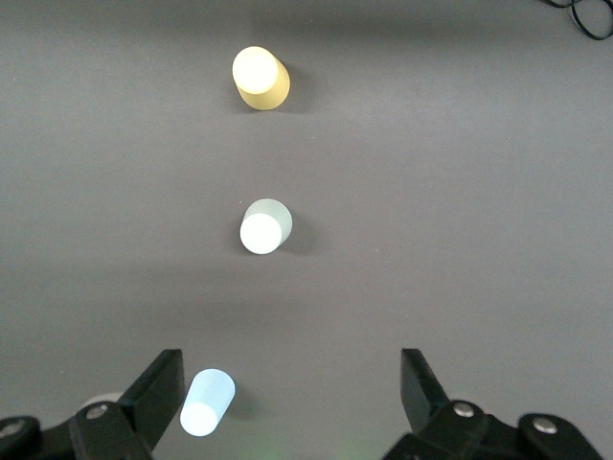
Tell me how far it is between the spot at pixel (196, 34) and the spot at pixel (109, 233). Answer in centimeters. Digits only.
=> 33.4
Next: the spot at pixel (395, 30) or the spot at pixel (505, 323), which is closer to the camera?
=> spot at pixel (395, 30)
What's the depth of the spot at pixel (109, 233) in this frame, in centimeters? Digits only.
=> 59.2
